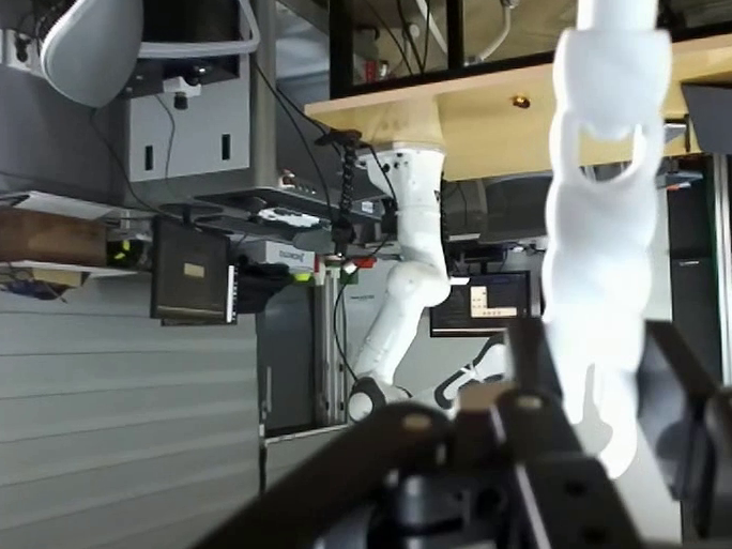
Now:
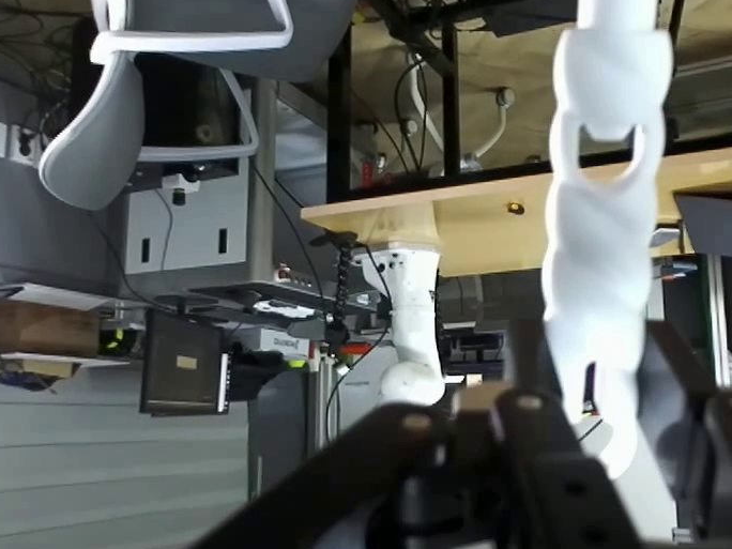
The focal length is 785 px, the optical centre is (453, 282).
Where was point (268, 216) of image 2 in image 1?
[270, 120]
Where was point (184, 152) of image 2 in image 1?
[185, 48]
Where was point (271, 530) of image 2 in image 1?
on the gripper
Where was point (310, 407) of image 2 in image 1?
[317, 320]
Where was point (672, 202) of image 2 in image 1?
[679, 97]
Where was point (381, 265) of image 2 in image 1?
[386, 166]
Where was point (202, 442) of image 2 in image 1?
[212, 352]
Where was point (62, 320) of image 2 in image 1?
[69, 230]
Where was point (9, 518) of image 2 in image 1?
[28, 422]
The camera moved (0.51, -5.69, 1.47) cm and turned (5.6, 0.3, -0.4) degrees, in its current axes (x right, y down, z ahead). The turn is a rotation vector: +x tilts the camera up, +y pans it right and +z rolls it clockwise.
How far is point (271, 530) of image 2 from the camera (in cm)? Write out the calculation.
In image 1: it moves with the camera, so can't triangulate
Depth by eye ~ 9.5 cm
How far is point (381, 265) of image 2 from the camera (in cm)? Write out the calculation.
In image 1: (386, 166)
Lens distortion: small
Without the rotation = (386, 166) rotated by (-5.6, -0.3, 0.4) degrees = (383, 243)
Parallax in y = 243 - 265 = -22 px
Pixels from centre = 243 - 282 = -39 px
Depth = (focal length * move down - pixels from centre * move ahead) / parallax = (785 * (-5.69) - (-39) * 1.47) / (-22) = (-4466.65 - (-57.33)) / (-22) = -4409.32 / (-22) = 200.4 cm
